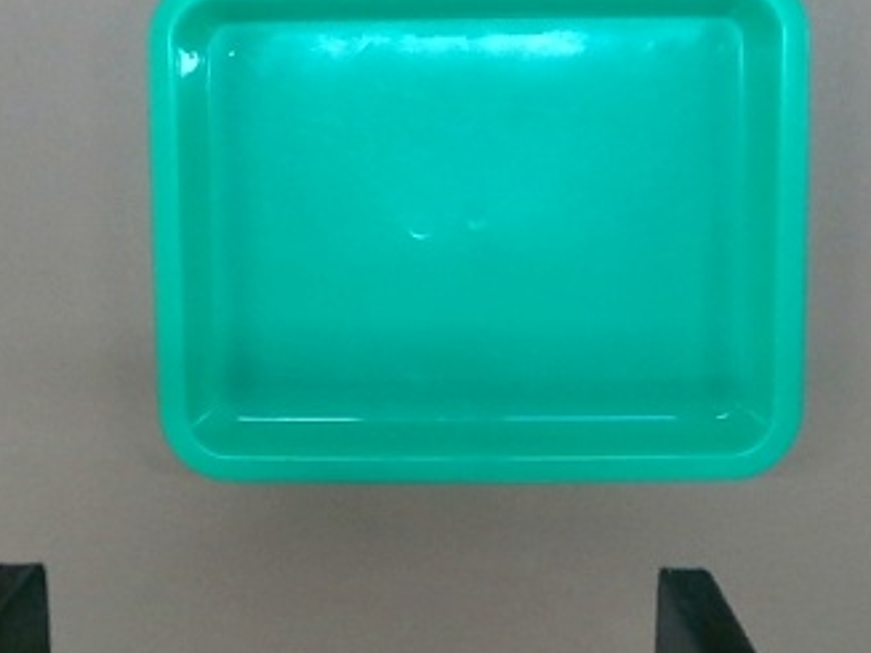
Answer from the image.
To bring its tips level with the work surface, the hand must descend 40.1 centimeters.
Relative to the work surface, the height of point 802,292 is 2.4 centimeters.
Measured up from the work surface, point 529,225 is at 0.0 centimeters.
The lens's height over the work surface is 55.7 centimeters.
